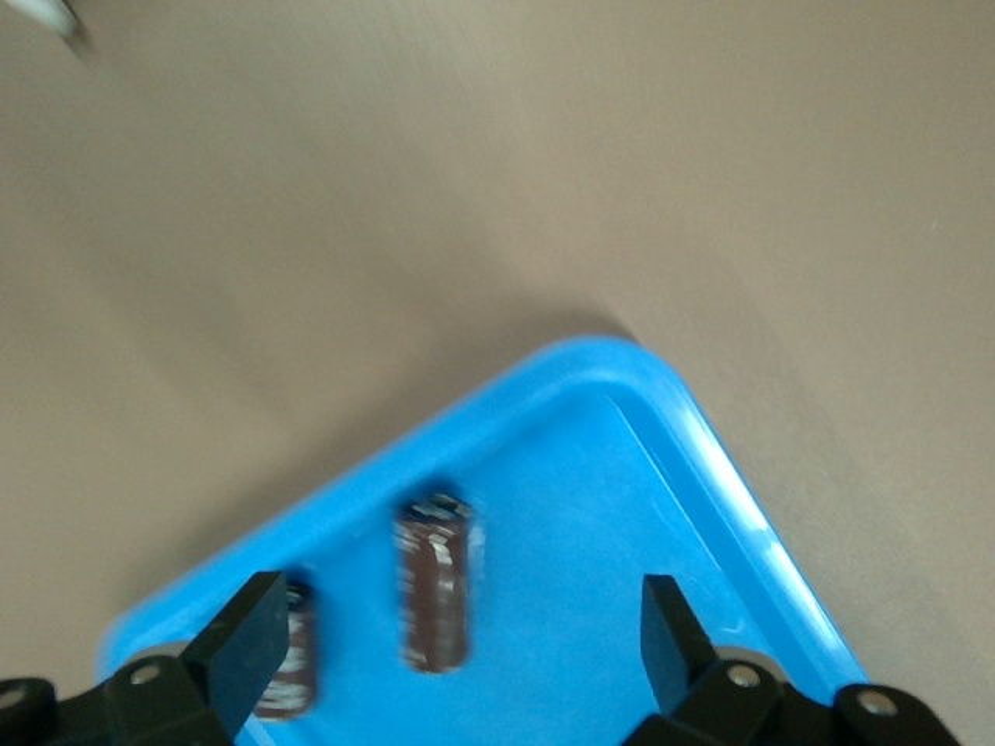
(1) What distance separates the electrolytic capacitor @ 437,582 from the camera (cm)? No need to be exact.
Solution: It's 22 centimetres away.
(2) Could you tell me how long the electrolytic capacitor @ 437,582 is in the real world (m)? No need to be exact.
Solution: Estimated 0.07 metres.
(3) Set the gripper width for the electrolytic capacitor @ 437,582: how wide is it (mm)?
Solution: Close to 25 millimetres.
